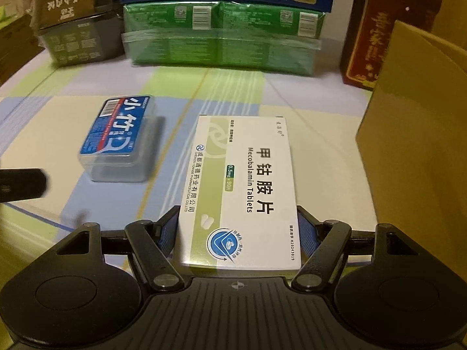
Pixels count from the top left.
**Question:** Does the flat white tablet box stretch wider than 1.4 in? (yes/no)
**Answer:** Yes

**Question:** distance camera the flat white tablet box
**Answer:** Roughly 5.4 in

